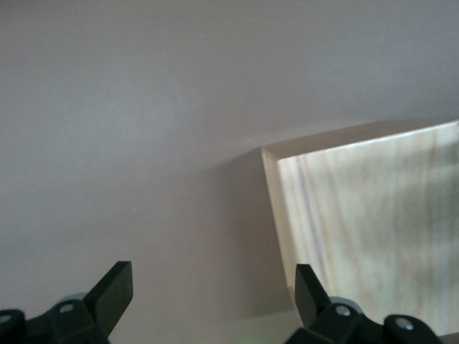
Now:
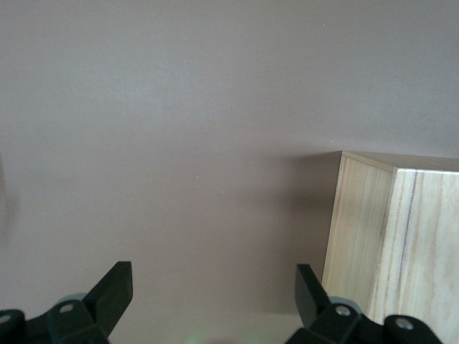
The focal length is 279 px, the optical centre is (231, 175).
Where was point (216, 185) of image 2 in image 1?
[154, 213]
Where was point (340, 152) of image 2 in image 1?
[258, 148]
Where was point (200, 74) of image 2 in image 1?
[104, 116]
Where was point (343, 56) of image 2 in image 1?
[231, 58]
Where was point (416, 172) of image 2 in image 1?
[298, 158]
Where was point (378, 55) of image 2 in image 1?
[263, 47]
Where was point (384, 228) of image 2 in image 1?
[289, 220]
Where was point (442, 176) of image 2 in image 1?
[324, 155]
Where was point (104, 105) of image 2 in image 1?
[28, 170]
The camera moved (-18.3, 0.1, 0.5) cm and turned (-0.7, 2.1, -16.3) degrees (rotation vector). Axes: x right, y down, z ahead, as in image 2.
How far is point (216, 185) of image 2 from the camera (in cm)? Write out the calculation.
Same point in image 1: (154, 213)
Lens distortion: small
Corrected for the turn = (154, 213) rotated by (0.7, -2.1, 16.3) degrees = (136, 185)
Parallax in x = 136 - 216 = -80 px
Pixels from centre = 136 - 231 = -95 px
Depth = (focal length * move right - pixels from centre * move ahead) / parallax = (279 * (-18.3) - (-95) * 0.5) / (-80) = (-5105.7 - (-47.5)) / (-80) = -5058.2 / (-80) = 63.2 cm
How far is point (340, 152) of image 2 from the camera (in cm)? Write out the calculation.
Same point in image 1: (258, 148)
Lens distortion: small
Corrected for the turn = (258, 148) rotated by (0.7, -2.1, 16.3) degrees = (255, 152)
Parallax in x = 255 - 340 = -85 px
Pixels from centre = 255 - 231 = 24 px
Depth = (focal length * move right - pixels from centre * move ahead) / parallax = (279 * (-18.3) - 24 * 0.5) / (-85) = (-5105.7 - 12) / (-85) = -5117.7 / (-85) = 60.2 cm
